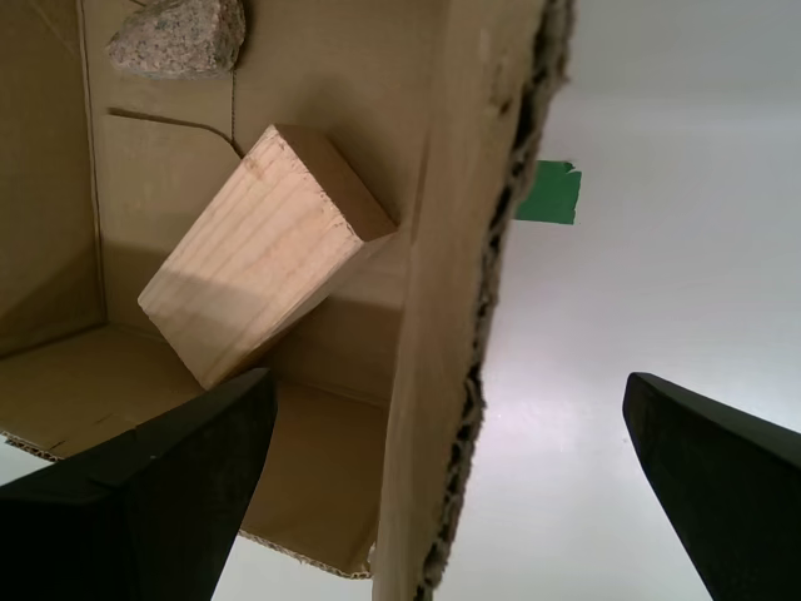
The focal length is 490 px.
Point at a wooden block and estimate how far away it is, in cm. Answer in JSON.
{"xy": [293, 219], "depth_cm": 20.3}
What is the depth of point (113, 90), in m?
0.262
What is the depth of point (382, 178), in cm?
22.6
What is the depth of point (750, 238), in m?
0.191
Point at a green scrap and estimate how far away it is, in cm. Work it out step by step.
Position in the image: (552, 199)
Opposite edges: (545, 220), (552, 162)
Span in the image = sqrt((552 - 545)^2 + (220 - 162)^2) = 58 px
True span ≈ 2.5 cm
Depth = focal length * true span / span in the image = 490 * 2.5 / 58 = 21.1 cm
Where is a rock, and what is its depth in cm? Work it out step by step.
Position in the image: (173, 38)
Opposite edges: (112, 39), (243, 39)
Span in the image = 243 - 112 = 131 px
True span ≈ 6.1 cm
Depth = focal length * true span / span in the image = 490 * 6.1 / 131 = 22.8 cm
